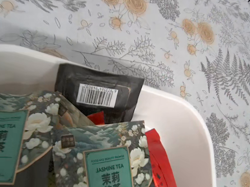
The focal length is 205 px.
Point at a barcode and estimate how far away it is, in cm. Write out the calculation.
Location: (97, 93)
Endpoints: (77, 93), (116, 99)
Apparent span = √((116 - 77)² + (99 - 93)²) = 39 px
Actual span ≈ 3.4 cm
Depth = focal length × actual span / apparent span = 205 × 3.4 / 39 = 17.9 cm
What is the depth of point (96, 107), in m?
0.176
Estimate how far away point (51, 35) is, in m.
0.229
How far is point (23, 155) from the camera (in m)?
0.134
